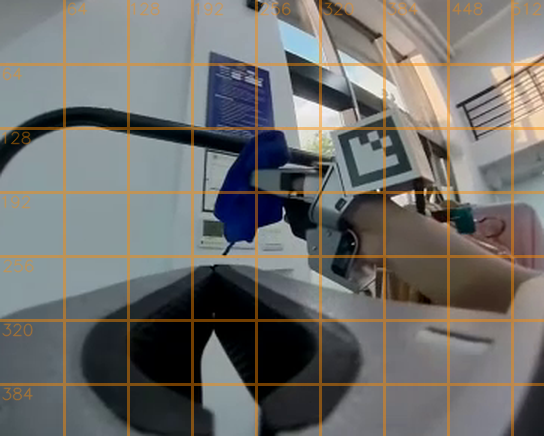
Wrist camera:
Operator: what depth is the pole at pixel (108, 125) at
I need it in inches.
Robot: 7
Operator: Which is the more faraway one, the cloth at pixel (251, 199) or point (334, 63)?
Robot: point (334, 63)
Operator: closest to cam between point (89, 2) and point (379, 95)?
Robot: point (89, 2)
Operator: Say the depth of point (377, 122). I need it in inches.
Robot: 7
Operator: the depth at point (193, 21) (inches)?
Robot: 28
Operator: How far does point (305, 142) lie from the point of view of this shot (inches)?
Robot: 63
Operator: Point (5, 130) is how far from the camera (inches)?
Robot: 13
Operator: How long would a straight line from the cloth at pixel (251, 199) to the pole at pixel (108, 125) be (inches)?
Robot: 7
